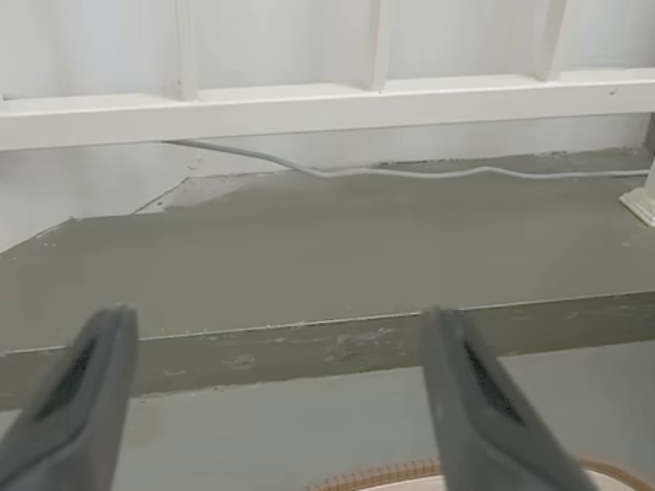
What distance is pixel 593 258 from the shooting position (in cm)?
83.1

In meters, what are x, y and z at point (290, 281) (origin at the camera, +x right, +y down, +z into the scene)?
(-0.041, 0.039, 0.762)

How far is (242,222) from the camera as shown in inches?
34.07

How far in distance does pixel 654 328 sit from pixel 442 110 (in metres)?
0.34

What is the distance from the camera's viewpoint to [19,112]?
656 mm

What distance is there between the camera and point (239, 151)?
0.97 m

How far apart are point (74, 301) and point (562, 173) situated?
0.66 metres

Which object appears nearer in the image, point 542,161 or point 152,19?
point 152,19

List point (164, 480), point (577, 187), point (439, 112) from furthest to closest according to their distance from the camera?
point (577, 187), point (439, 112), point (164, 480)

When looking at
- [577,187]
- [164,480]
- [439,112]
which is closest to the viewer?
[164,480]

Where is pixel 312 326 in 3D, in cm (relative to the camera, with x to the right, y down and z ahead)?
(-1.6, 8.0, 70.2)

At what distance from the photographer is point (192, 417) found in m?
0.68

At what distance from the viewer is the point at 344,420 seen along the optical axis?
0.69 m

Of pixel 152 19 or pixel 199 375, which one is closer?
pixel 199 375

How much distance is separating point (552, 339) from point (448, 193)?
0.25m

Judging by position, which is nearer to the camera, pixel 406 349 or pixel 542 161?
pixel 406 349

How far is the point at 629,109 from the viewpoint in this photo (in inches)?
31.81

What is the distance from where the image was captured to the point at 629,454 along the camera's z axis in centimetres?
68.0

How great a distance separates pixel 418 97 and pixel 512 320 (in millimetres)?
251

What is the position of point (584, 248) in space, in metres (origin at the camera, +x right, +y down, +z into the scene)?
(0.294, 0.004, 0.846)

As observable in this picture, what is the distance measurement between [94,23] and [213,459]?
1.636ft

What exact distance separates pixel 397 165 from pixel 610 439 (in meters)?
0.47

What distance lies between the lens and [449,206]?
91.6cm
